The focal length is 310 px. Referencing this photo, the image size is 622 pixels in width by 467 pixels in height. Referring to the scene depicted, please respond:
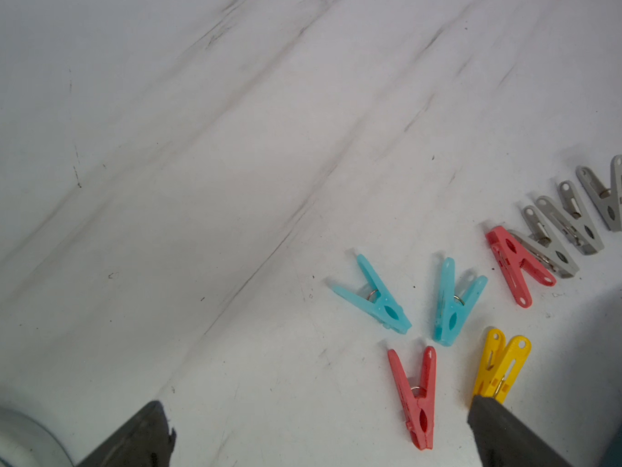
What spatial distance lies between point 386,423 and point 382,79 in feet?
0.799

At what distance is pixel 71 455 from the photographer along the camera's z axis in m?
0.171

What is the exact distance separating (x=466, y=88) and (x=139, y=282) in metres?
0.294

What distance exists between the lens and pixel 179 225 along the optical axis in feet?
0.694

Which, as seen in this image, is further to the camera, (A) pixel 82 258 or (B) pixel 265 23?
(B) pixel 265 23

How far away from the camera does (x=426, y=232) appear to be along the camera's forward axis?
9.04 inches

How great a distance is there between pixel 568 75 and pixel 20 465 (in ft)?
1.532

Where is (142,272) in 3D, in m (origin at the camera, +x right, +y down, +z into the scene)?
(-0.109, 0.024, 0.201)

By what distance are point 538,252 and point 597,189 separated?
0.283 ft

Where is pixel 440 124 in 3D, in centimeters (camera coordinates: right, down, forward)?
(10.7, -8.4, 25.5)

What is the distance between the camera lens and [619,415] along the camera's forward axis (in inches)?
8.31

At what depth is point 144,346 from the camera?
190 millimetres

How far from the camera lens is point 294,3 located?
0.894 feet

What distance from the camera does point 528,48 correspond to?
0.285 metres

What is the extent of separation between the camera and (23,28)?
0.783 feet

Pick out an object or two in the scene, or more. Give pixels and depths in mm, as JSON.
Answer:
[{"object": "red clothespin", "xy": [417, 399], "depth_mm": 192}]

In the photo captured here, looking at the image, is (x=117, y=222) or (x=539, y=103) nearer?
(x=117, y=222)

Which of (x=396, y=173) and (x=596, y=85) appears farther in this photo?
(x=596, y=85)
